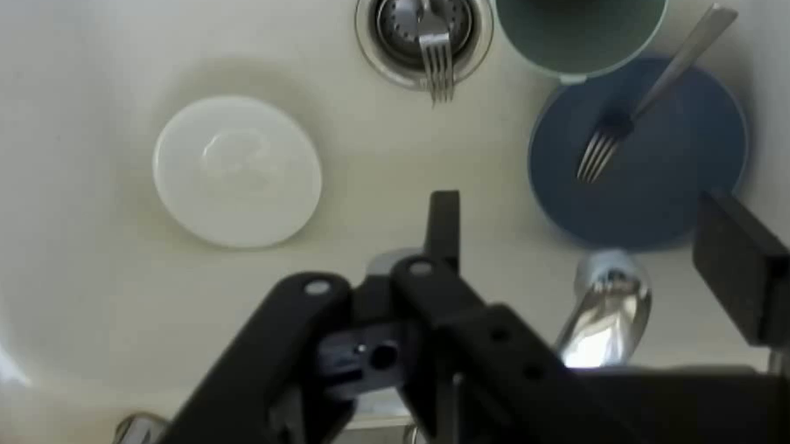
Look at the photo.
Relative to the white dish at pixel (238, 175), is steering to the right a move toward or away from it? away from
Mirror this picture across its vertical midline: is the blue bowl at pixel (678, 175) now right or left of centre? left
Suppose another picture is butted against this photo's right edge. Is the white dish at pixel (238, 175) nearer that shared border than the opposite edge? no
